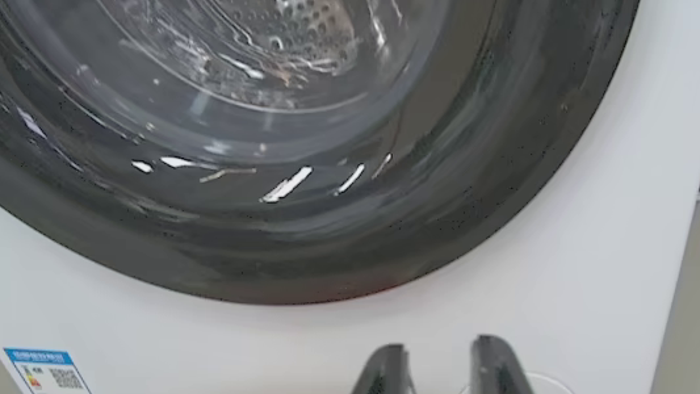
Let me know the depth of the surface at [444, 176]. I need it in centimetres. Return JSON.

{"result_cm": 44.1}

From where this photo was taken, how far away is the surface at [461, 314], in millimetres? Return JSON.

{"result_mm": 506}

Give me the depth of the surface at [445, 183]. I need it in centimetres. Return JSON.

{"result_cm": 44.2}

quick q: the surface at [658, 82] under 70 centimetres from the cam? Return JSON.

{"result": true}

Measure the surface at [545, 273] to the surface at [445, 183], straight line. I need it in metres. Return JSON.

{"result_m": 0.108}

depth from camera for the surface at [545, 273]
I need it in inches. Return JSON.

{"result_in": 18.5}

